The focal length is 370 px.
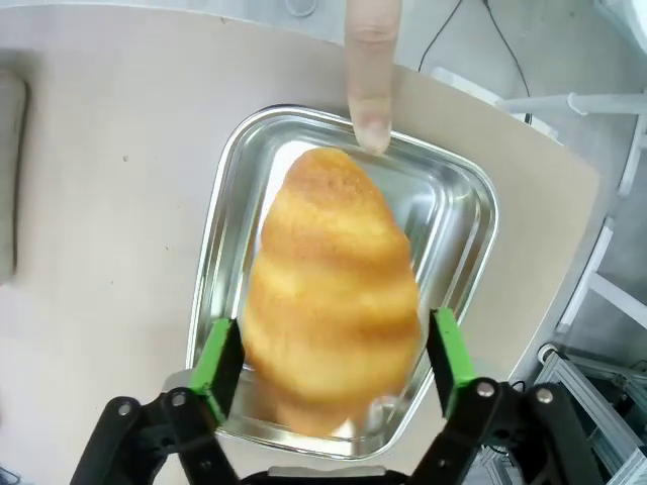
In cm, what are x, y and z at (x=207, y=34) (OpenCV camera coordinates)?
(-6.6, -12.2, 17.6)

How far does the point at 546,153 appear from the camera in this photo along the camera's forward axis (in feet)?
0.648

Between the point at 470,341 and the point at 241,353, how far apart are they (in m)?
0.169

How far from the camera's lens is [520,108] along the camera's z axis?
2.729 feet

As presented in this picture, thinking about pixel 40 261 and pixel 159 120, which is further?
pixel 40 261

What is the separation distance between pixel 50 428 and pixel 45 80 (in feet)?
1.105

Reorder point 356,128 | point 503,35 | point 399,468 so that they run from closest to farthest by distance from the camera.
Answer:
1. point 356,128
2. point 399,468
3. point 503,35

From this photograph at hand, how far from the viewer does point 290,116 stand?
0.469ft

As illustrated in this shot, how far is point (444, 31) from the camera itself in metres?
0.923

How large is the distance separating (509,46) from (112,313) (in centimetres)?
125.4

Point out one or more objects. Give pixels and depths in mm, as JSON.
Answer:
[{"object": "container", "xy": [458, 206], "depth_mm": 188}, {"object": "golden-brown bread", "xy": [332, 294], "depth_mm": 107}]

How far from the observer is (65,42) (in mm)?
171

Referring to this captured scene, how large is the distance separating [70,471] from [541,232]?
20.77 inches

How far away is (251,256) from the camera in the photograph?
8.36 inches

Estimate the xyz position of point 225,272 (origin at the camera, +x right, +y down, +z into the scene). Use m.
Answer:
(-0.057, 0.013, 0.205)

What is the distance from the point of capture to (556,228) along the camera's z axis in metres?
0.212

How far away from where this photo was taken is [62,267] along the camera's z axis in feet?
0.720

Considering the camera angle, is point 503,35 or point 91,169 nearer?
point 91,169
